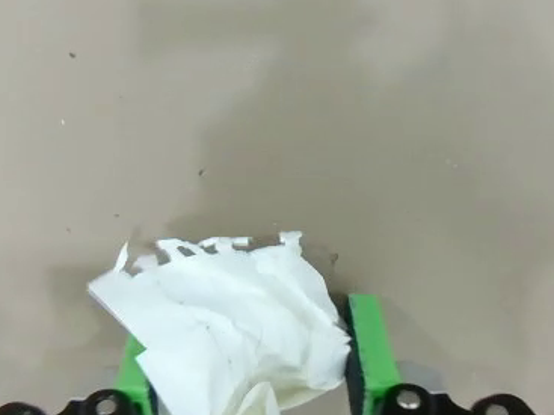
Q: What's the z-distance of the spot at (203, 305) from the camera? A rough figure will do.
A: 125 mm
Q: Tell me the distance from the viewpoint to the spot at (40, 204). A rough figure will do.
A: 146 mm
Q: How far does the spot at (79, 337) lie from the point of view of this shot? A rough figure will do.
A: 162 mm
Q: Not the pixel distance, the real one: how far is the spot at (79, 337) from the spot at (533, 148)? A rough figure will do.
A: 145 mm
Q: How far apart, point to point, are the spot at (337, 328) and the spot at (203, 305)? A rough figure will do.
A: 32 mm
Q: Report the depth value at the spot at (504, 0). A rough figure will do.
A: 120 mm
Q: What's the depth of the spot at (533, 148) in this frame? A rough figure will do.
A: 134 mm
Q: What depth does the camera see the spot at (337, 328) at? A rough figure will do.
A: 129 mm
